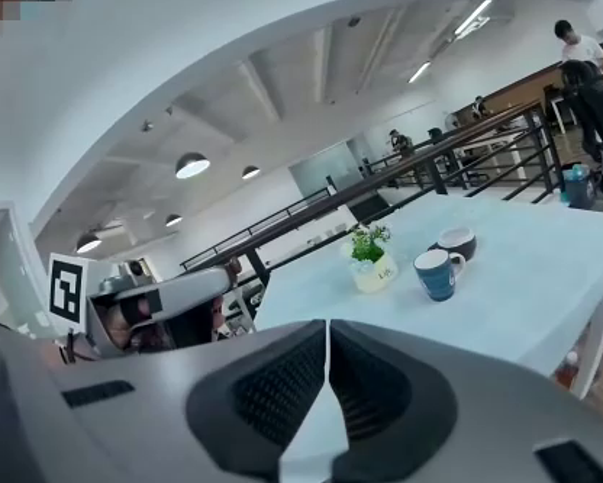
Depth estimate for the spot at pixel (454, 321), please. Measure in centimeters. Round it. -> 34 cm.
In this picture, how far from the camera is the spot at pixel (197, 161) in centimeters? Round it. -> 273 cm.
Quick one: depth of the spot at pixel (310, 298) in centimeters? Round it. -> 74 cm.
